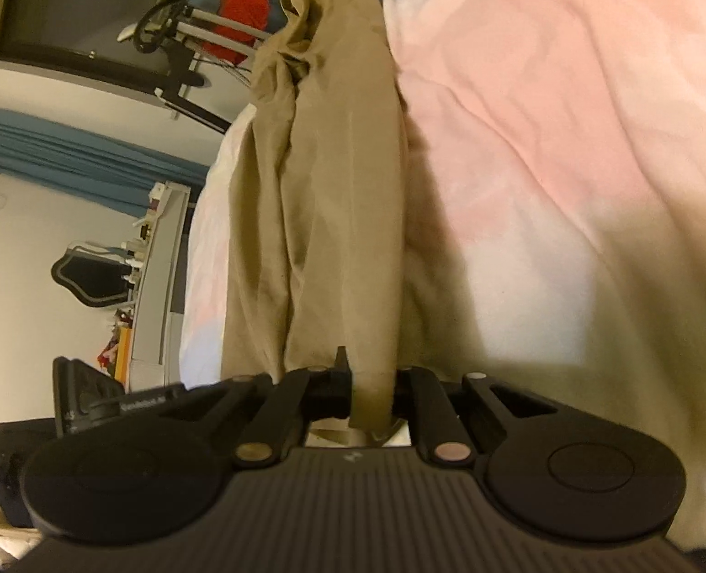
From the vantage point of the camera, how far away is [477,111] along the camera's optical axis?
0.162m

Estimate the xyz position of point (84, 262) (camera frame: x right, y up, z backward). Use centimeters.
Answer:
(-153.7, 11.9, -147.9)

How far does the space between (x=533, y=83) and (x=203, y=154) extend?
6.624 ft

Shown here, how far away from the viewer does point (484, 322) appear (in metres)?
0.141

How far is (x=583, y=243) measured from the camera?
0.357ft

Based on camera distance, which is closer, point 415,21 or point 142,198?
point 415,21

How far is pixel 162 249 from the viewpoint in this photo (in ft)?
4.698

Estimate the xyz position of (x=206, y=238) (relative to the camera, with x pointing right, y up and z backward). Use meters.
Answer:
(-0.279, 0.090, -0.596)

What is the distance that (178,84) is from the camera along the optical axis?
1353 millimetres

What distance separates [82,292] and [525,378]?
1.979 metres

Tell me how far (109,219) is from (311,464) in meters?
2.321

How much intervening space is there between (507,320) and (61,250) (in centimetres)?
220.0

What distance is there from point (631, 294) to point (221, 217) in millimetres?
571

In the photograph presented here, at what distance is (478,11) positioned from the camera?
0.164m

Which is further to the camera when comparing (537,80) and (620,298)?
(537,80)

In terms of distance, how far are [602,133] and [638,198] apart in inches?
1.36

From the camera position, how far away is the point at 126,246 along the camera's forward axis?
5.169ft

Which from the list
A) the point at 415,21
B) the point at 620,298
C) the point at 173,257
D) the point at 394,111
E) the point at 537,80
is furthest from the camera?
the point at 173,257

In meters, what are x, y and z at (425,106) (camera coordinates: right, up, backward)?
(0.046, 0.114, -0.190)

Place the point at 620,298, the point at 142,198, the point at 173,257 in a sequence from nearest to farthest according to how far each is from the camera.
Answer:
the point at 620,298
the point at 173,257
the point at 142,198

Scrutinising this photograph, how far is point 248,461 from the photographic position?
0.175 feet

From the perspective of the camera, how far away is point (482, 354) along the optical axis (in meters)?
0.139

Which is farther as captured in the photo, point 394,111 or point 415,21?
point 415,21
